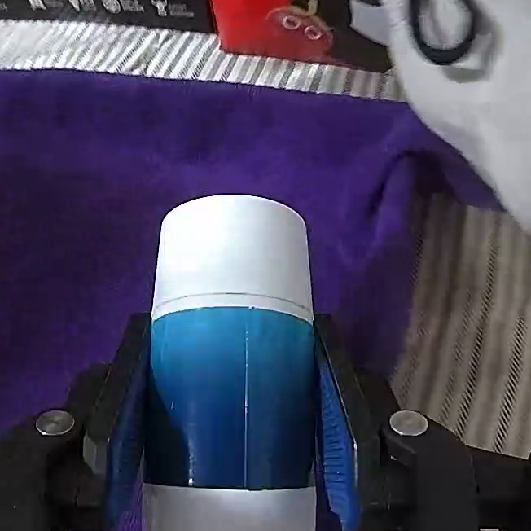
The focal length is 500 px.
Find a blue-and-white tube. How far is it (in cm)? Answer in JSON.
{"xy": [232, 360], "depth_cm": 9.5}
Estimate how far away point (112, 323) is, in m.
0.183
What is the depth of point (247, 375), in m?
0.094
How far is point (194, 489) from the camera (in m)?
0.085
